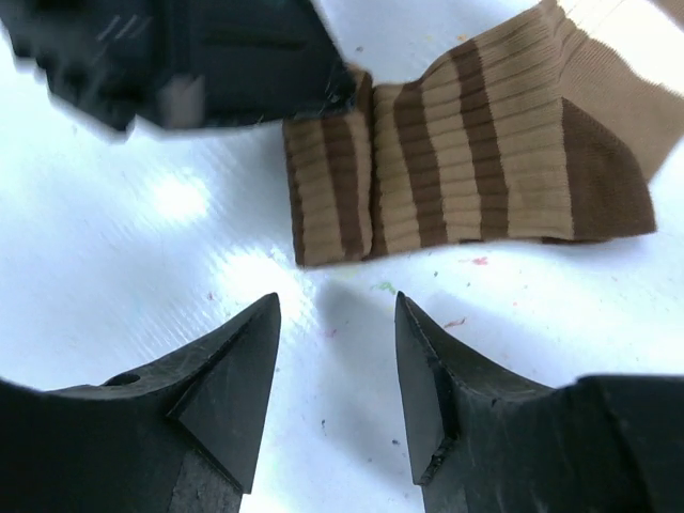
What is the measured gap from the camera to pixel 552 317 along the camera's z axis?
0.164m

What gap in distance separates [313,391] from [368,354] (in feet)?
0.095

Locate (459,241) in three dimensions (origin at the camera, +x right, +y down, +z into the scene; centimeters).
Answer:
(4.3, -0.5, 16.7)

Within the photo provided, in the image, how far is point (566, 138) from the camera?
0.147 m

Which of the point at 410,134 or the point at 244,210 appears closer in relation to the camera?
the point at 410,134

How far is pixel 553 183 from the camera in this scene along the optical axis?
0.150 m

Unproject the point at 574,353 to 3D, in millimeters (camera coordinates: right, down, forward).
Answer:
(87, 38, 162)

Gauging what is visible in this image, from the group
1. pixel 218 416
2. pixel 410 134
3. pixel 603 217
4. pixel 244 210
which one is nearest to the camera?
pixel 218 416

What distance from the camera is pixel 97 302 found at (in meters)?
0.201

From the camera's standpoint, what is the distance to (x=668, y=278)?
0.515 feet

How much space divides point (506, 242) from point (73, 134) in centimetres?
21.1

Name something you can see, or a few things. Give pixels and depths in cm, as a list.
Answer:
- sock [460, 160]: 16.3 cm

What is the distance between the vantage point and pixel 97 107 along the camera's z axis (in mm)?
98

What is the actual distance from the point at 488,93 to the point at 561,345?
101 mm

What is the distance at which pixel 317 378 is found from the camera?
7.09 inches

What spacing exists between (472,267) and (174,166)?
0.142m

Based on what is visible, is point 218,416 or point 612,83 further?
point 612,83

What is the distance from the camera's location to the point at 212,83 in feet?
0.369
